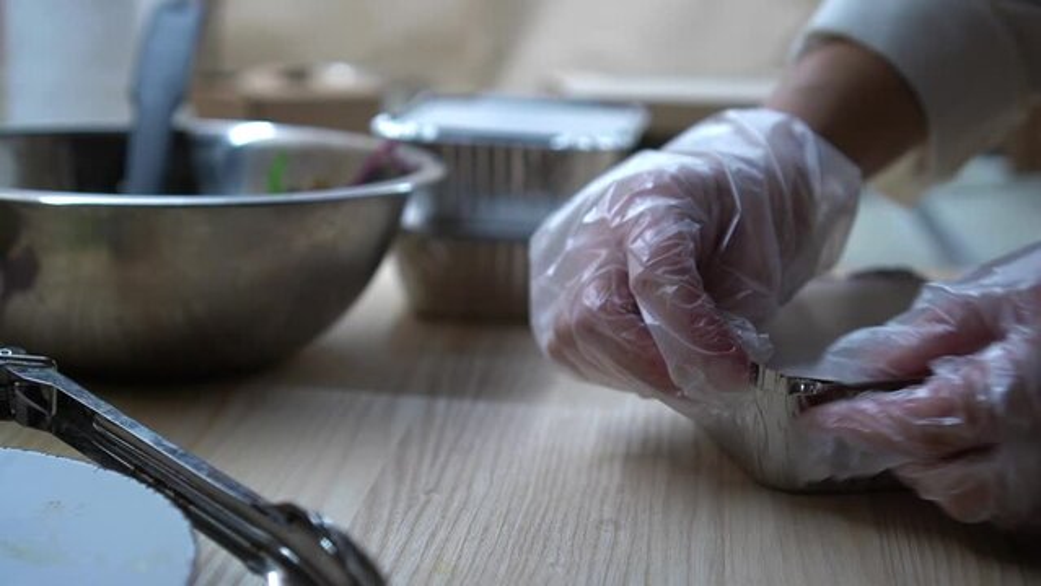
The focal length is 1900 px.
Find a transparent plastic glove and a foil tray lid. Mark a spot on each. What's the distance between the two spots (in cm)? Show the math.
Transparent plastic glove: pixel (688, 253), depth ~ 72.4 cm
Foil tray lid: pixel (515, 122), depth ~ 96.7 cm
Difference across the image ~ 9.8 cm
Depth difference = 96.7 - 72.4 = 24.3 cm
Distance = sqrt(difference across the image**2 + depth difference**2) = sqrt(9.8**2 + 24.3**2) = 26.2 cm
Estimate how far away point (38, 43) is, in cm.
105.9
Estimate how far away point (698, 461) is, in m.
0.759
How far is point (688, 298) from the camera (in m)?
0.710
